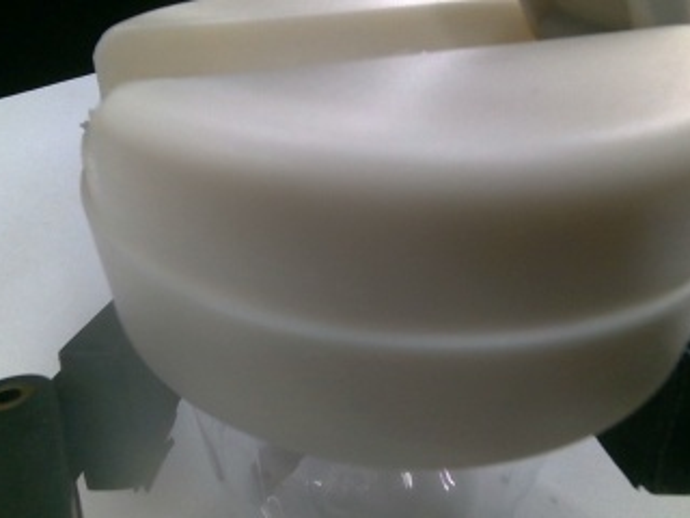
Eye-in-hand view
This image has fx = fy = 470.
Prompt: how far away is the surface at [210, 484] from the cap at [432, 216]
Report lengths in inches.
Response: 4.4 inches

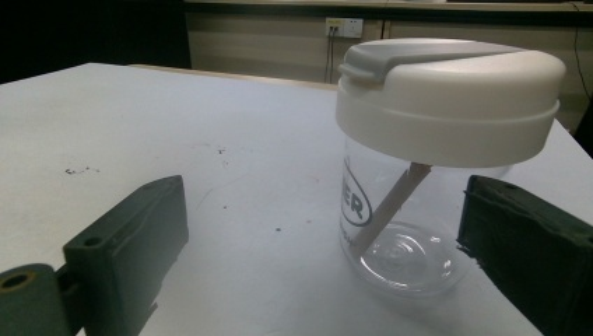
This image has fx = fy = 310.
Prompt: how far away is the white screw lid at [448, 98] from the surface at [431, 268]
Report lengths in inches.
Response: 4.0 inches

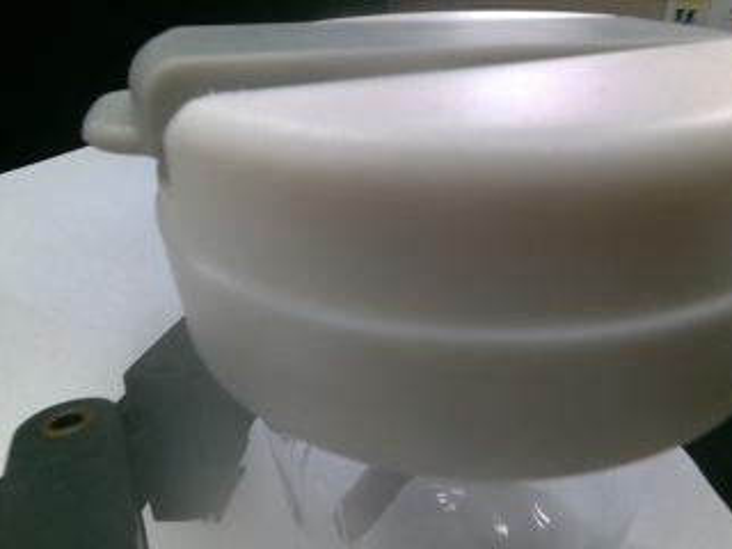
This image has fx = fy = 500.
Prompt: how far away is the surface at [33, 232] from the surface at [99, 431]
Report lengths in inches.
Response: 11.8 inches

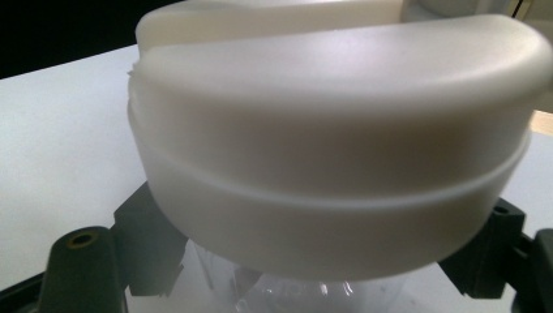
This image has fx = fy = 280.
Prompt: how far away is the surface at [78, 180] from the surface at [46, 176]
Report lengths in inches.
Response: 1.0 inches

